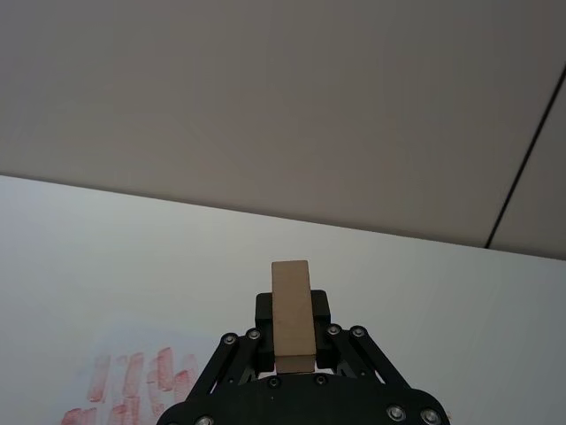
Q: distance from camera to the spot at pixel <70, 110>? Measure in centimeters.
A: 46.5 cm.
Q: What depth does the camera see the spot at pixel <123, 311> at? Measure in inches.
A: 14.0 in.
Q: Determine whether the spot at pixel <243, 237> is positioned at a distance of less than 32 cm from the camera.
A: No.
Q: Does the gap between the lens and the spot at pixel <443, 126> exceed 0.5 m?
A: No.
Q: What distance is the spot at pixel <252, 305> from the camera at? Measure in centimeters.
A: 35.9 cm.
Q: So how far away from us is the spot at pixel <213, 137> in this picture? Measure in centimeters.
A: 43.0 cm.
